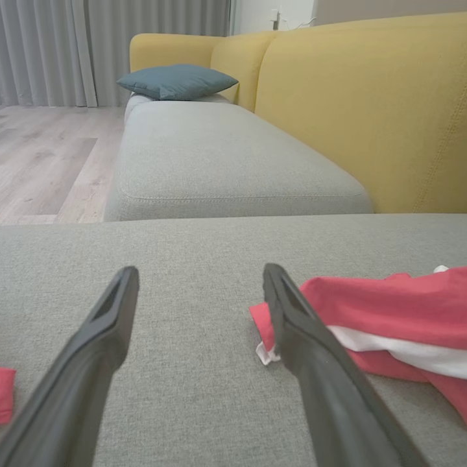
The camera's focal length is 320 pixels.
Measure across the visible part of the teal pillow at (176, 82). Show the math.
Actual span ≈ 65.7 cm
Edges: (117, 82), (237, 82)
Span in the image = 237 − 117 = 120 px
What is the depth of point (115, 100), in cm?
345.6
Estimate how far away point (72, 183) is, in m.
1.512
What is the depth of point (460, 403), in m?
0.187
